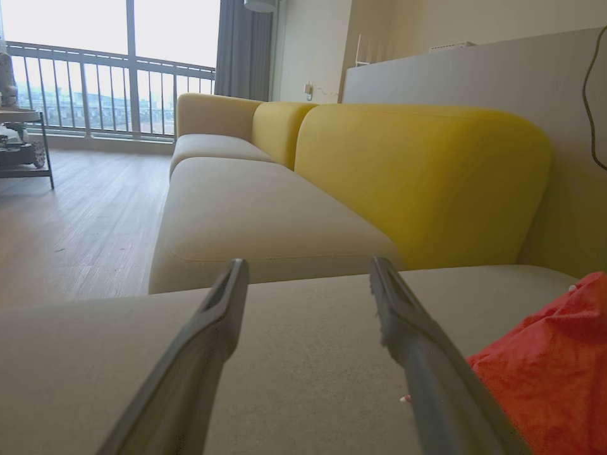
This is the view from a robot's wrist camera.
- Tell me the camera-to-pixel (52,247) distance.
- About 123 cm.
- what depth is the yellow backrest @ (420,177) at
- About 76 cm.
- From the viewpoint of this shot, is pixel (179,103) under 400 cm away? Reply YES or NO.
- YES.
